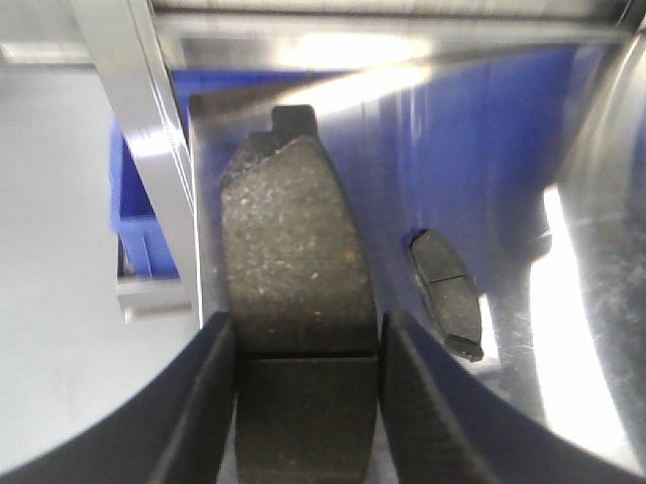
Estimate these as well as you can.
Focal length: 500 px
The range from the camera to point 595,74 is 562mm.
Point 624,332 lies at roughly 366mm from the camera.
Of point 502,24 and point 371,131, the more distant from the viewpoint is point 502,24.
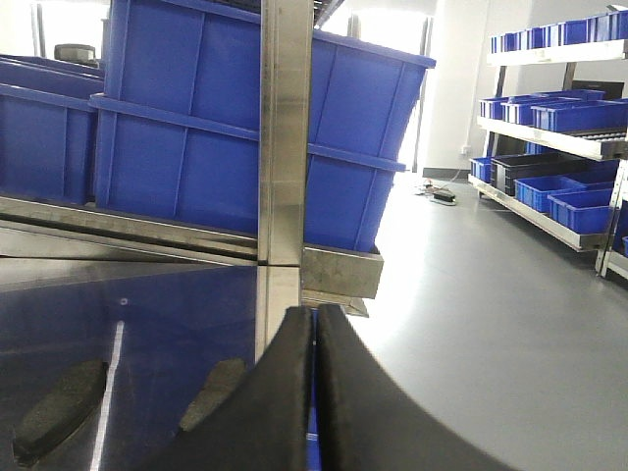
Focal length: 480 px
The range from the camera to point 216,373 is 407mm.
Point 288,410 lies at roughly 74mm from the camera.
Of point 22,390 and point 163,39, the more distant from the viewpoint is point 163,39.
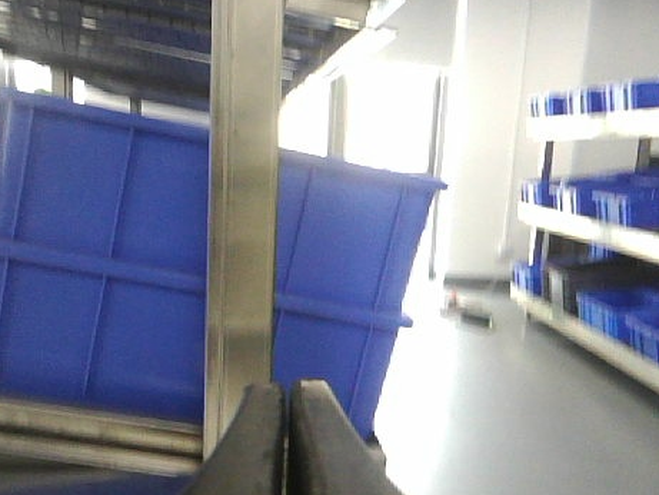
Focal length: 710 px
The range from the camera to point 352,454 is 93mm.
Point 369,392 lies at roughly 787mm from the camera.
Of point 210,179 and point 521,444, the more distant from the viewpoint is point 521,444.
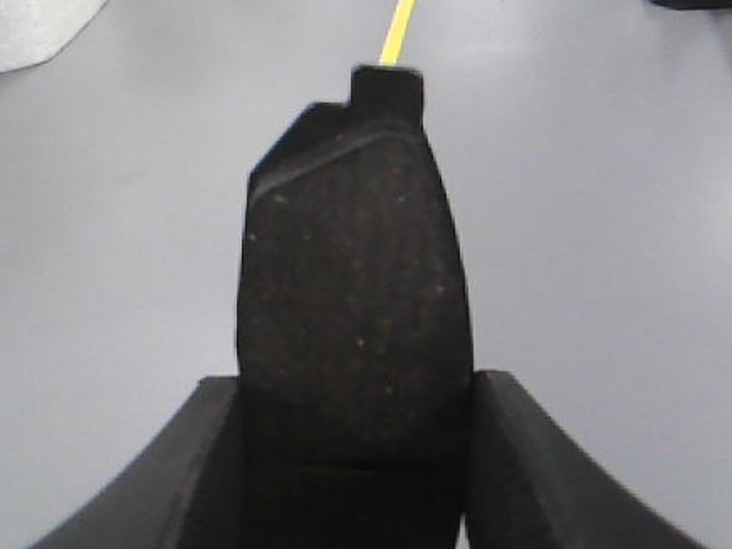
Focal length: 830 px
The range from the camera to point 464,62 is 2524mm.
Point 711,64 lies at roughly 2388mm from the camera.
Of point 591,44 and point 526,151, the more distant from the viewpoint is point 591,44.
